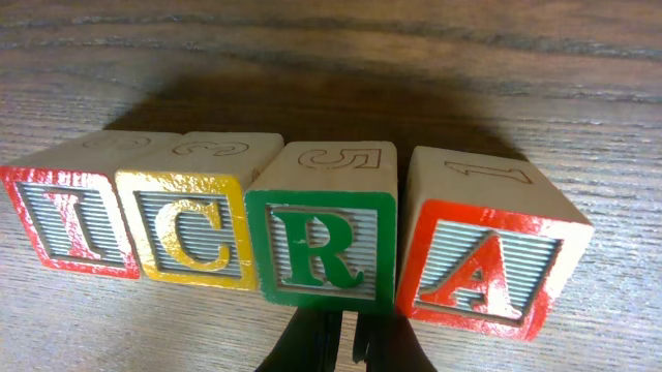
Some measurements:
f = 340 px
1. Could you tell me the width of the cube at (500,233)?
3.1 centimetres
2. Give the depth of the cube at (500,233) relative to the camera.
6.2 centimetres
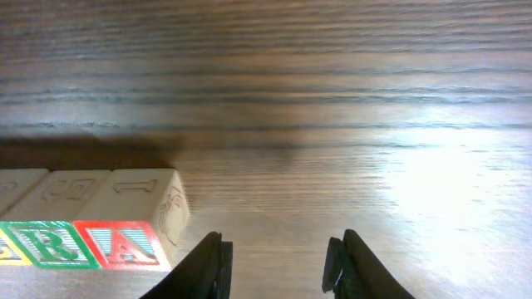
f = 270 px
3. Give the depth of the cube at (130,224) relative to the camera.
9.7 centimetres
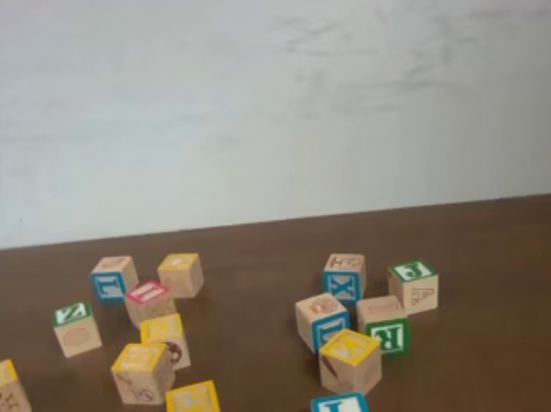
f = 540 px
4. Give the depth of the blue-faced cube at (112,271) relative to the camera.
51.7 centimetres
